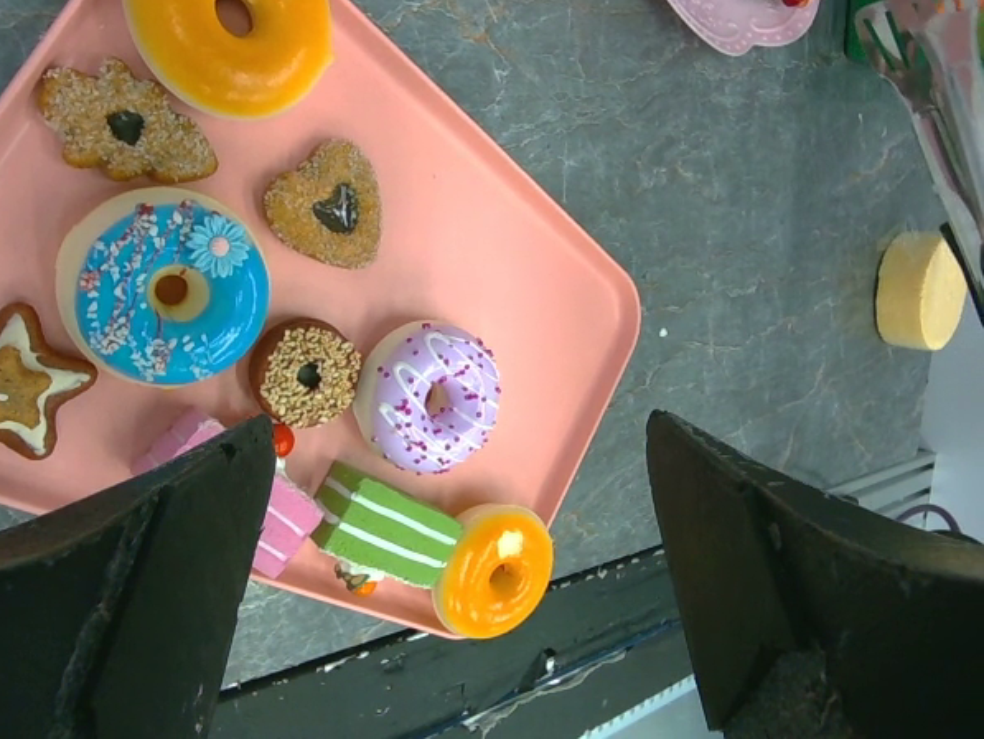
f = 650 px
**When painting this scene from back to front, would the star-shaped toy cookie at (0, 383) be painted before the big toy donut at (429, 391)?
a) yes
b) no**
b) no

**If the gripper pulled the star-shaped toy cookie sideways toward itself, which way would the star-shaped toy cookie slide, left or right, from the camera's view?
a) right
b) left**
a) right

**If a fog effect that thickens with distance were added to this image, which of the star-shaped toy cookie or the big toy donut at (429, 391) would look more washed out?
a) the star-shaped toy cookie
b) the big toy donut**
b) the big toy donut

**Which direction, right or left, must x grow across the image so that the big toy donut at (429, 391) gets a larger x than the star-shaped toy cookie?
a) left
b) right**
b) right

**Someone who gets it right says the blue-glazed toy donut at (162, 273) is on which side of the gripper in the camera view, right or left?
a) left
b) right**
a) left

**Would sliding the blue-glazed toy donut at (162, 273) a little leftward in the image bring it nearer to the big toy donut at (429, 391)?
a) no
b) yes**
a) no

